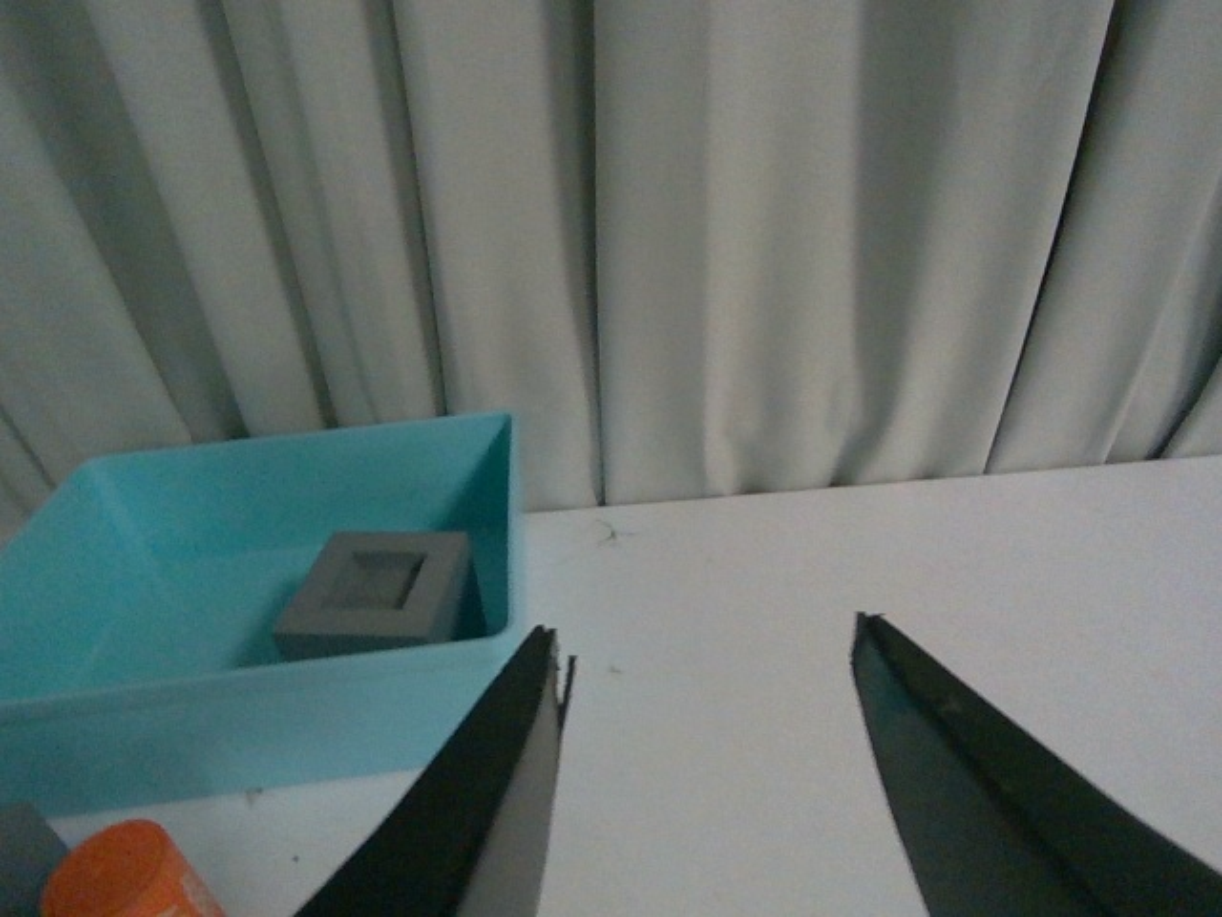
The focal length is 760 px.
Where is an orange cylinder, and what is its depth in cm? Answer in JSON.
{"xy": [128, 870], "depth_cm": 30.2}
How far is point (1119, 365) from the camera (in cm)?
55.8
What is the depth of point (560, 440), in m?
0.59
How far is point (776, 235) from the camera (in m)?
0.50
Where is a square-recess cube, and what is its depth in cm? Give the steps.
Position in the image: (379, 591)
Edges: (292, 599), (472, 577)
Span in the image = √((472 − 292)² + (599 − 577)²) = 181 px
Actual span ≈ 10.4 cm
Depth = focal length × actual span / span in the image = 760 × 10.4 / 181 = 43.7 cm
